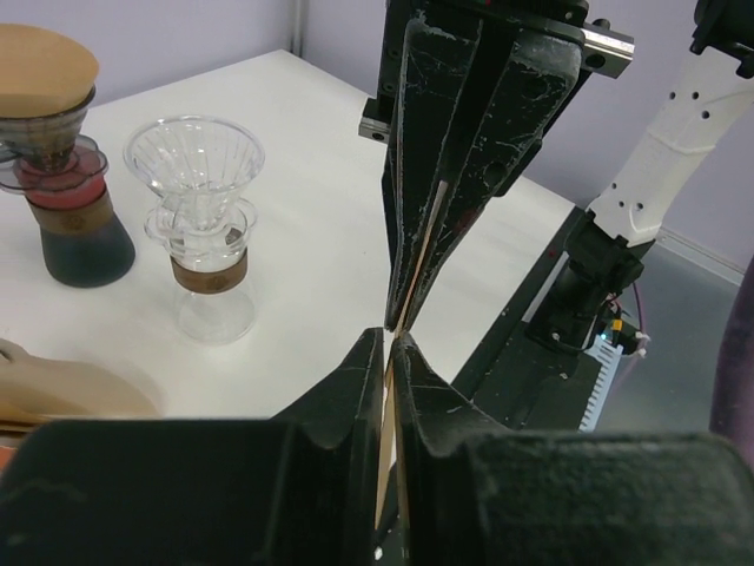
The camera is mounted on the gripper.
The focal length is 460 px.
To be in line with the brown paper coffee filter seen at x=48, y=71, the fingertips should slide 27.6 cm left.
